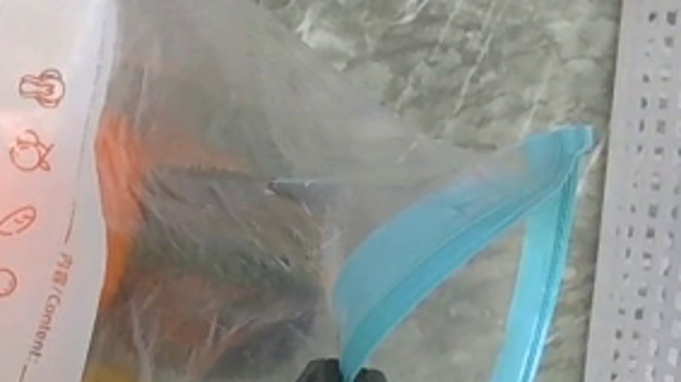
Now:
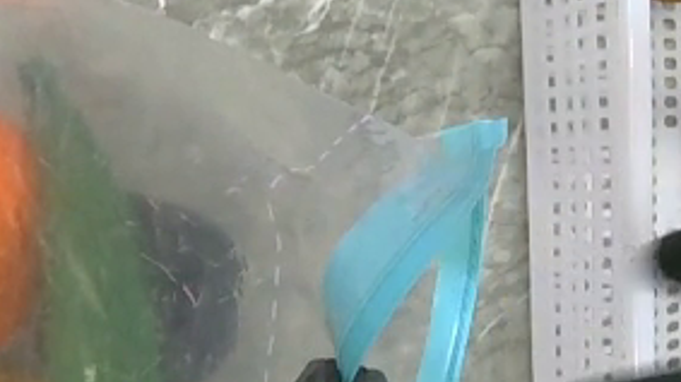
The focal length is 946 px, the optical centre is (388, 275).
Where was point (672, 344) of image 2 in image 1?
out of view
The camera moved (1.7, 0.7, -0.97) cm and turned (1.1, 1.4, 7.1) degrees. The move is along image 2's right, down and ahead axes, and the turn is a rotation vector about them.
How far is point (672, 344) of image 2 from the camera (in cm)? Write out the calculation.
Same point in image 1: out of view, so can't triangulate
Estimated depth ≈ 48.5 cm
